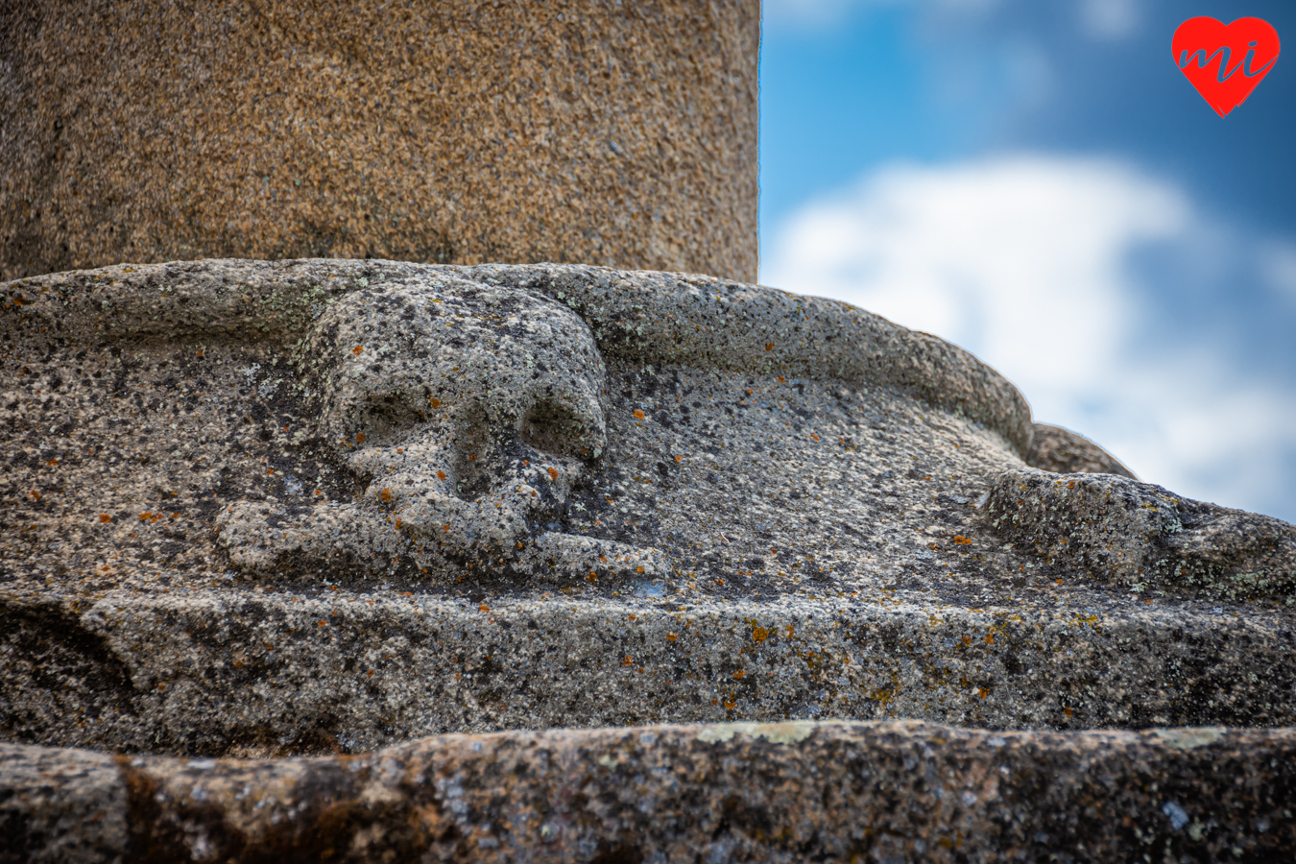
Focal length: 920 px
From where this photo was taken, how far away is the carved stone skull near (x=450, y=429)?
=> 16.5 in
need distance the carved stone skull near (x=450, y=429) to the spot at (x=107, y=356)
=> 7.2 in
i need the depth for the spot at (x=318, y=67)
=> 21.7 in
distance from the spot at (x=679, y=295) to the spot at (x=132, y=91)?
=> 14.1 in
